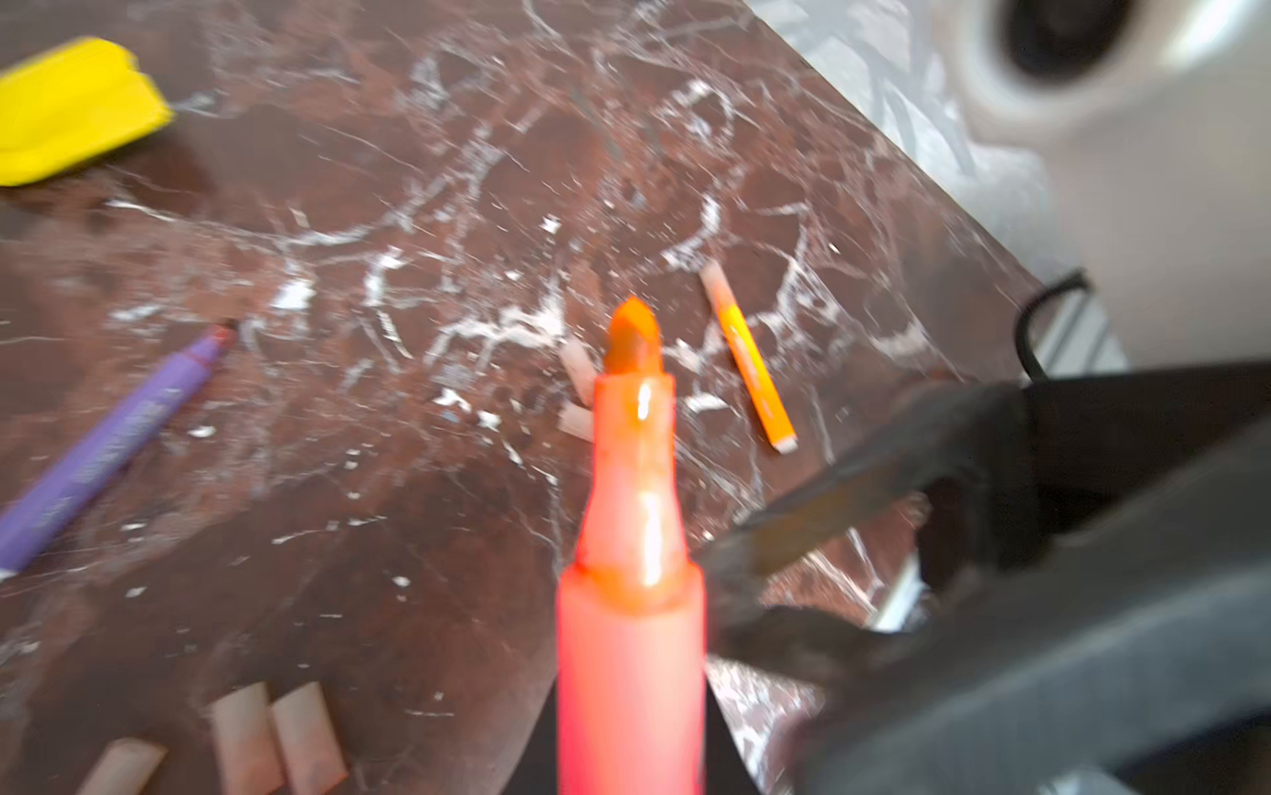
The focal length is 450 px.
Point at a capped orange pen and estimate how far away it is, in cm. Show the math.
Location: (750, 358)
Edges: (717, 282), (788, 452)
Size in the image = √((788 − 717)² + (452 − 282)²) = 184 px
True size ≈ 12.0 cm
Distance from the camera = focal length × true size ÷ size in the image = 450 × 12.0 ÷ 184 = 29.3 cm
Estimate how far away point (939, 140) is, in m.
0.52
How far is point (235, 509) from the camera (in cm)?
20.0
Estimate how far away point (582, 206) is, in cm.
32.9
